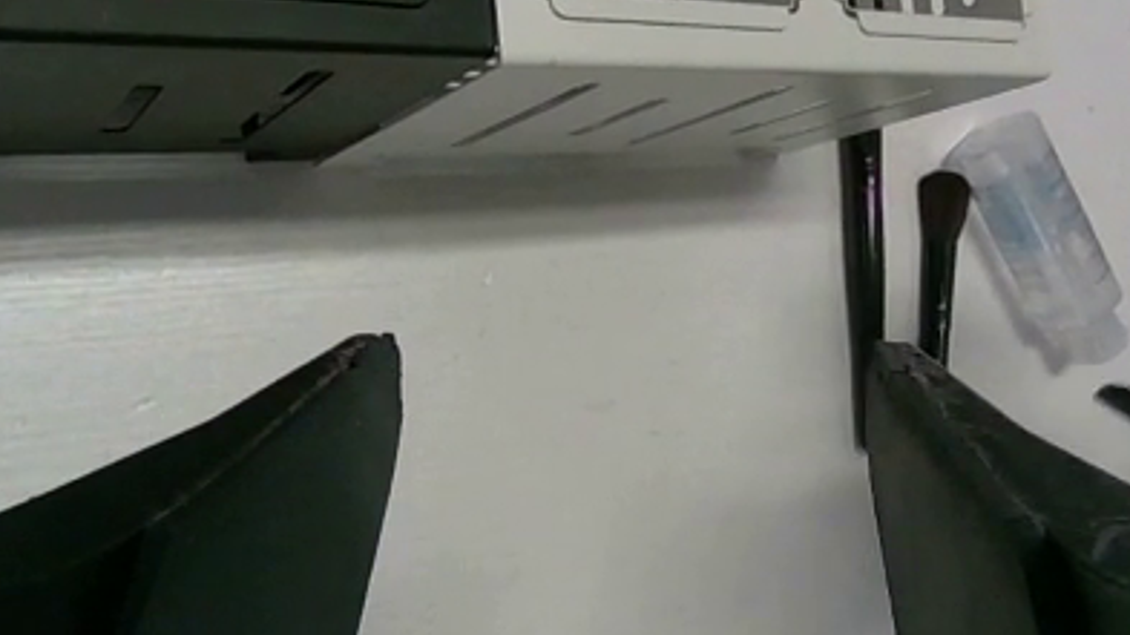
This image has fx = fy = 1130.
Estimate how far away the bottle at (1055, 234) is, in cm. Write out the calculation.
Actual size ~ 4.2 cm
Endpoints: (1000, 262), (1088, 219)
Apparent size = sqrt((1088 - 1000)**2 + (262 - 219)**2) = 98 px
Depth = focal length * actual size / apparent size = 1130 * 4.2 / 98 = 48.4 cm
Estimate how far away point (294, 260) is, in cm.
33.8
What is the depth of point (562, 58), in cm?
24.7
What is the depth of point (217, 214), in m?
0.327
